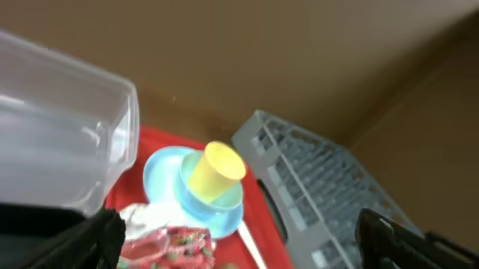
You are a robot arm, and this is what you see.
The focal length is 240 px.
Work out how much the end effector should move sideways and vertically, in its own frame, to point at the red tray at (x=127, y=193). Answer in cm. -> It's 15.7 centimeters left and 15.0 centimeters down in the gripper's frame.
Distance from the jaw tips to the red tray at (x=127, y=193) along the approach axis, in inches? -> Looks like 7.7 inches.
